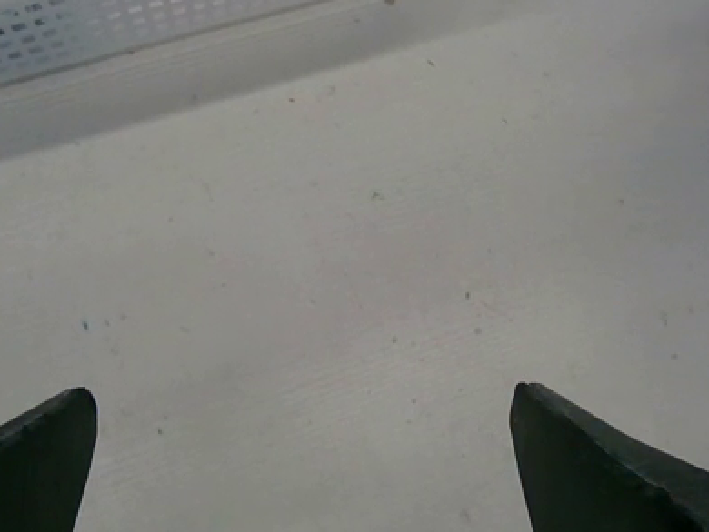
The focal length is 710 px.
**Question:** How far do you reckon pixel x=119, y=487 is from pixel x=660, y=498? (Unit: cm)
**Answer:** 27.9

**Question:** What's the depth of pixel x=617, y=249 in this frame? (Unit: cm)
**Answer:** 37.1

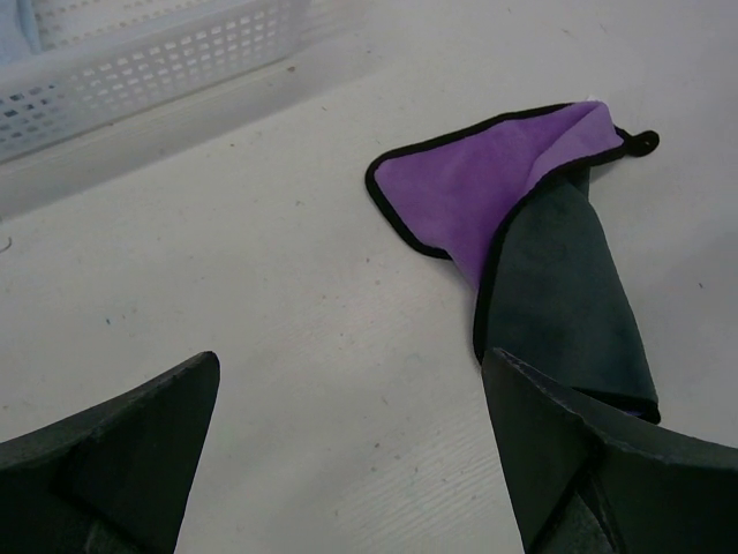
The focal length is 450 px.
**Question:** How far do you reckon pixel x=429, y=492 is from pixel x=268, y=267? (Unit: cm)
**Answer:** 19.5

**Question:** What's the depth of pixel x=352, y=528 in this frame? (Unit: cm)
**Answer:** 29.3

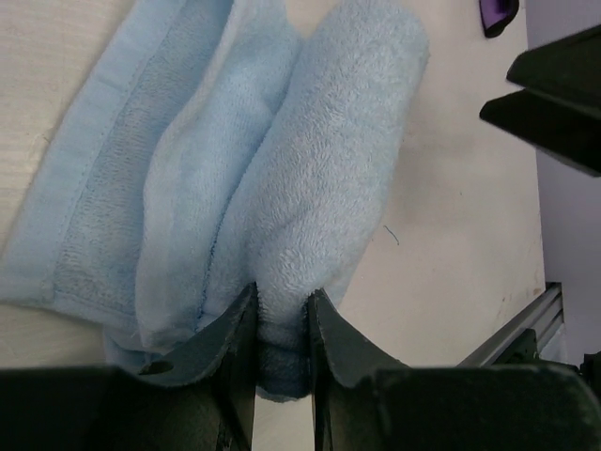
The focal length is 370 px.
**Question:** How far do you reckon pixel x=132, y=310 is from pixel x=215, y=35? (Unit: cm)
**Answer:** 13.1

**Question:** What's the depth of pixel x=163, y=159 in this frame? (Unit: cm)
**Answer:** 15.3

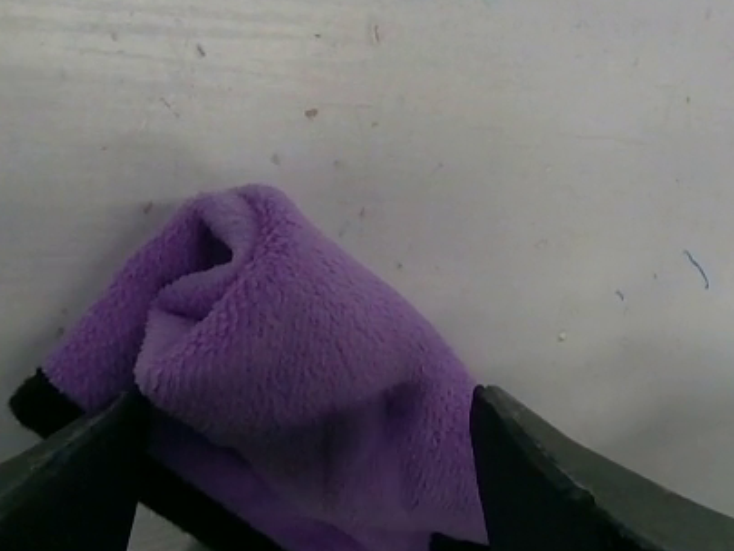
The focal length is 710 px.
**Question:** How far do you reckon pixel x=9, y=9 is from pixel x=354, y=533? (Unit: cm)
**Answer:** 14.7

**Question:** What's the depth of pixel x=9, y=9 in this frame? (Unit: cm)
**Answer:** 14.7

